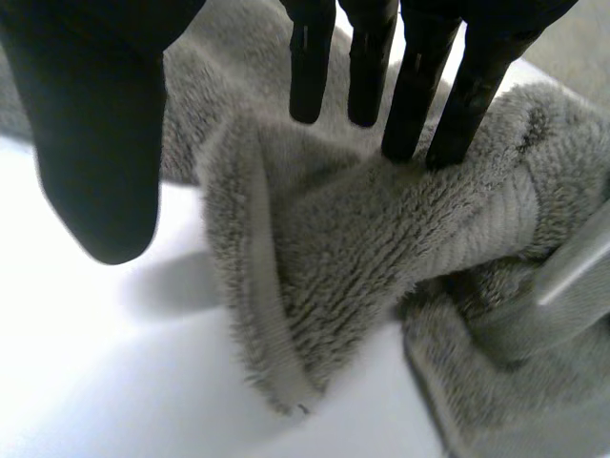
Operator: What distance is point (555, 35) from the camera at? Report lengths in millimetres. Just the number.
Robot: 604
